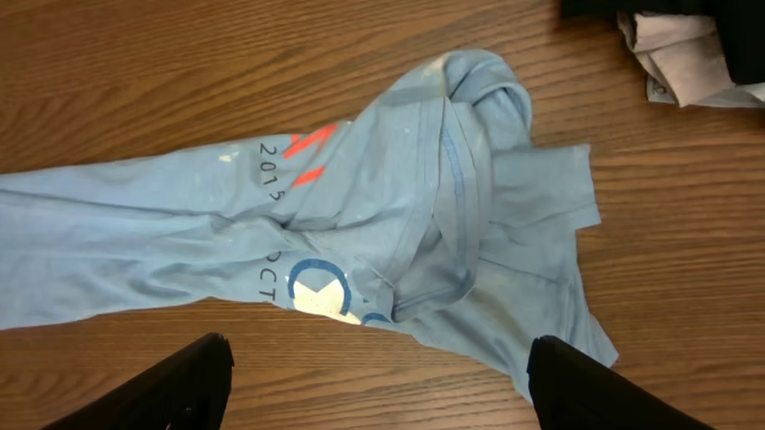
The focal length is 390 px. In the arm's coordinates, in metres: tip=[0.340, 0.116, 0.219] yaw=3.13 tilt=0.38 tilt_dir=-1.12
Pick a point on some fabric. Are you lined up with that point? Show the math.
Fabric: pixel (391, 221)
Spot straight below the gripper: (428, 235)
Error right in the image ≈ -0.027 m
Error up in the image ≈ 0.011 m
Image right, in the arm's axes = (cos(yaw), sin(yaw)) = (cos(3.13), sin(3.13)) = (-1.000, 0.012)
Image up, in the arm's axes = (-sin(yaw), cos(yaw)) = (-0.012, -1.000)
Move = error right * image right + error up * image up = -0.027 * (-1.000, 0.012) + 0.011 * (-0.012, -1.000) = (0.027, -0.011) m
New position = tip + move = (0.340, 0.116) + (0.027, -0.011) = (0.367, 0.105) m
Distance to move = sqrt(0.027^2 + (-0.011)^2) = 0.029 m
Lined up (within 0.02 m)? 0.029 >= 0.02, so no
